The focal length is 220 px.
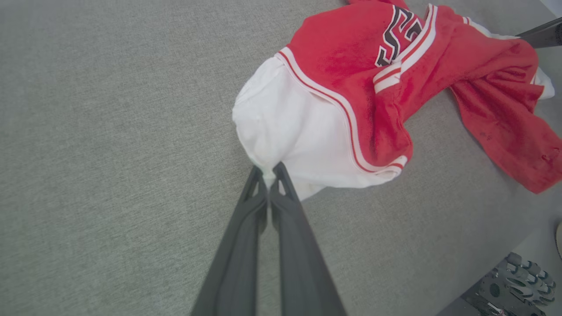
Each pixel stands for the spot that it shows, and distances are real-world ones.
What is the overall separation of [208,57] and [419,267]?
0.924ft

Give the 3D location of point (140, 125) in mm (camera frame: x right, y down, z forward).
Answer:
(-121, -23, 184)

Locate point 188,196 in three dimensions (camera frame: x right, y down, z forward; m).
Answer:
(-0.073, 0.036, 0.171)

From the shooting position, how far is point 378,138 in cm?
19.2

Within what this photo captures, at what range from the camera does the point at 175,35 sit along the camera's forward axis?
0.222m

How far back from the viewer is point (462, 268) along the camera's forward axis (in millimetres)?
196

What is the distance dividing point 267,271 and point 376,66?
0.693 feet

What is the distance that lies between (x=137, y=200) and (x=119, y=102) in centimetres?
9.2

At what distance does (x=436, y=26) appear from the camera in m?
0.220

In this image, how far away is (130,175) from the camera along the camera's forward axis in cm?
17.0

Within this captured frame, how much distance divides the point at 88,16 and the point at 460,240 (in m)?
0.456

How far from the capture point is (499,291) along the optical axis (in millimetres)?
357

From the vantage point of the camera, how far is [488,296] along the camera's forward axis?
1.202 feet

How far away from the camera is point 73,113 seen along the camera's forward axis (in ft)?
0.598

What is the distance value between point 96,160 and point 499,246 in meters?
0.388

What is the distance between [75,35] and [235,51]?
172mm

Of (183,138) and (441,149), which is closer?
(183,138)

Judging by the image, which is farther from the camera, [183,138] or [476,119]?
[476,119]

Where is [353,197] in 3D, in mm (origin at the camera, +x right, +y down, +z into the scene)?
(65, 40, 190)

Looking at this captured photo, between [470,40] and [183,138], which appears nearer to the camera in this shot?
[183,138]

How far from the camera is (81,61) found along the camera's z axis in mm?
202
